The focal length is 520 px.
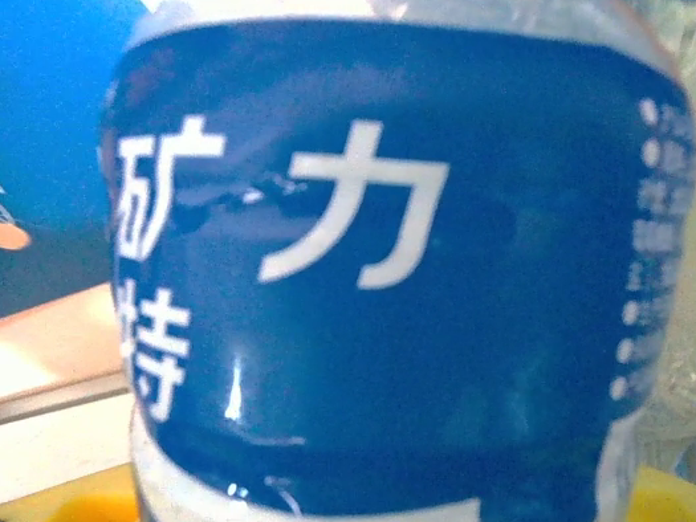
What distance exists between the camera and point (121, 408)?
56.5cm

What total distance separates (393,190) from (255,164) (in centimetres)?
1.4

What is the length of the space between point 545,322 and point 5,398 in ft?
2.554

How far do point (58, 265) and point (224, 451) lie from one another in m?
0.461

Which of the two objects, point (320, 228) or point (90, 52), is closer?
point (320, 228)

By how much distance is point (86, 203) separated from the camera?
1.279 ft

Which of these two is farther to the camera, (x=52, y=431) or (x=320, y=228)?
(x=52, y=431)

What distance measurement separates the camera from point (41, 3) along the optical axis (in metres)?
0.268

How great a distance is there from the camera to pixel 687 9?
16.1cm

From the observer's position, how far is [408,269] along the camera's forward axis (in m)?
0.052

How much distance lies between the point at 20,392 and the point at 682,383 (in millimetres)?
713

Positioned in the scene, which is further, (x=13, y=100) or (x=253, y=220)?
(x=13, y=100)

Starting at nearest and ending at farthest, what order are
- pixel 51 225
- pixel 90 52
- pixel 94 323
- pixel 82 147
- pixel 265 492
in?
pixel 265 492
pixel 90 52
pixel 82 147
pixel 51 225
pixel 94 323

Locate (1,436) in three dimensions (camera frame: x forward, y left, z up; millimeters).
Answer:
(619, 410, -208)

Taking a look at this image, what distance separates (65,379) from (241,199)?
2.248 feet

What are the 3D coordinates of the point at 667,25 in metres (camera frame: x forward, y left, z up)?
(0.161, -0.100, 0.074)

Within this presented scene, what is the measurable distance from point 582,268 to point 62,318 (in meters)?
0.560

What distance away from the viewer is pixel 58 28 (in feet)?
0.915

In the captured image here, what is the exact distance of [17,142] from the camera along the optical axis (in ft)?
1.113

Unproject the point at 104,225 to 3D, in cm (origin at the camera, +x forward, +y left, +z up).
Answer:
(41.1, 18.9, 2.7)

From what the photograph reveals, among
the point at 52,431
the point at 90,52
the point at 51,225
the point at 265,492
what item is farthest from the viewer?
the point at 52,431

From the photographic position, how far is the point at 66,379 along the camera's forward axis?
24.91 inches

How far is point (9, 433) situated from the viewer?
24.25 inches
